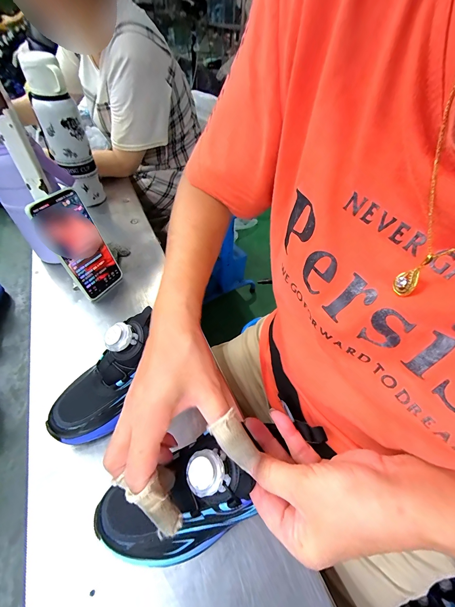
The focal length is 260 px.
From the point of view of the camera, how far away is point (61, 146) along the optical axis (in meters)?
0.518

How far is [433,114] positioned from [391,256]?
64 millimetres

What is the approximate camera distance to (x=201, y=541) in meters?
0.228

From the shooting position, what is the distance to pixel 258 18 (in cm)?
16.4

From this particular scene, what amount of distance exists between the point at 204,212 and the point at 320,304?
0.499ft

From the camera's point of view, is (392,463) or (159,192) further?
(159,192)

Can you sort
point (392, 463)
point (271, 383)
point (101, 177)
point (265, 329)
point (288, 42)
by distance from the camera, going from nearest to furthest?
point (288, 42)
point (392, 463)
point (271, 383)
point (265, 329)
point (101, 177)

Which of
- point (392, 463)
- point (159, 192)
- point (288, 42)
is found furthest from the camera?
point (159, 192)

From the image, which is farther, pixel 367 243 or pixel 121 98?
pixel 121 98

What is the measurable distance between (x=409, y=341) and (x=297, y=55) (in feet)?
0.567

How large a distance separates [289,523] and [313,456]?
0.053 metres

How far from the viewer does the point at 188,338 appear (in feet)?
0.658

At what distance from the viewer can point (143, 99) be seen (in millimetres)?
593

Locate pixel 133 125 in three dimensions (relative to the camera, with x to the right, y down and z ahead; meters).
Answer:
(-0.228, -0.429, 0.624)

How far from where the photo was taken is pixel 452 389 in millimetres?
131

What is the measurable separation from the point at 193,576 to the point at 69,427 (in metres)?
0.182

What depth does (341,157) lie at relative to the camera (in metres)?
0.147

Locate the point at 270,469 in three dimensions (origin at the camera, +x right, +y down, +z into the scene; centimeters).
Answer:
(3.1, 11.9, 18.5)

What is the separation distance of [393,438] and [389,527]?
57 millimetres

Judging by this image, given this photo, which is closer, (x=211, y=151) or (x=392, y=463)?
(x=392, y=463)

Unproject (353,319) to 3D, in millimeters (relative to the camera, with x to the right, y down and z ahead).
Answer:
(78, 10, 159)

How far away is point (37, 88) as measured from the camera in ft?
1.536

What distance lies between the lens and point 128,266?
50.0cm
